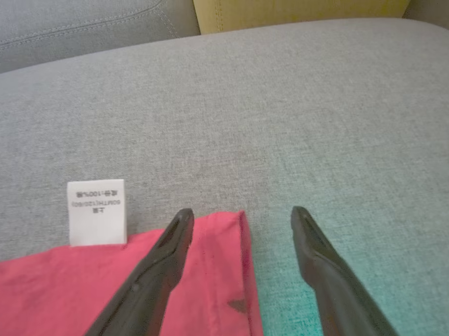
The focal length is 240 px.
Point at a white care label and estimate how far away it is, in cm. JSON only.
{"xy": [97, 213], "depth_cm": 11.5}
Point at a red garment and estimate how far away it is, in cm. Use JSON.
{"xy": [23, 304], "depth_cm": 10.6}
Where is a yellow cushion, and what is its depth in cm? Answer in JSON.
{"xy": [224, 15], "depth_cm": 31.0}
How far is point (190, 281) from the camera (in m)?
0.108
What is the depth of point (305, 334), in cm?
10.4
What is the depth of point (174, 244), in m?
0.085
